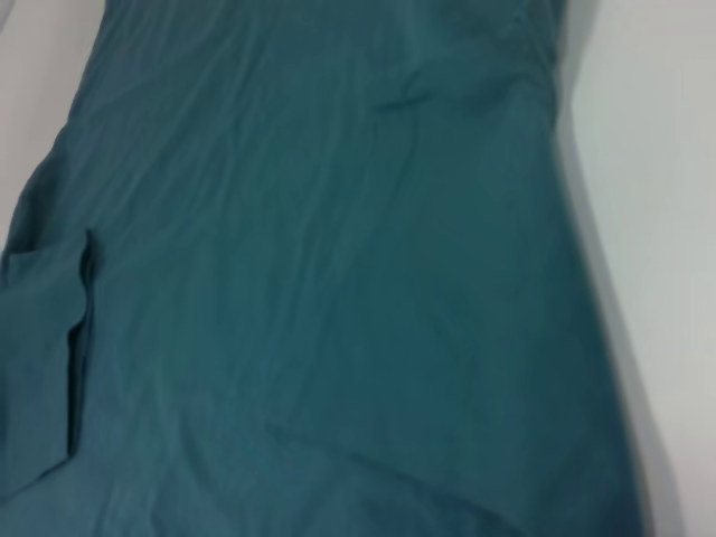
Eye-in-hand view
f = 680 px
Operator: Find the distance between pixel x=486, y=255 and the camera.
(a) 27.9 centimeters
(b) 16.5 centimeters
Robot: a
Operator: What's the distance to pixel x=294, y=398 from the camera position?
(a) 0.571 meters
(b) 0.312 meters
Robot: b
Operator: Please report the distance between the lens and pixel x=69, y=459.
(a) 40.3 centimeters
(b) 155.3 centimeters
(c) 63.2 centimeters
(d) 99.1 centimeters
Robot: a
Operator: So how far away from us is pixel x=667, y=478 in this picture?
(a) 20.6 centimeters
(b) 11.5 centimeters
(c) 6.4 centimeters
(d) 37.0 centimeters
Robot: a
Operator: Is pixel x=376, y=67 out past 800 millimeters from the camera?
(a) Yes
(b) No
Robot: b
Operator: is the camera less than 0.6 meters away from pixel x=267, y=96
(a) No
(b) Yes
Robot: b
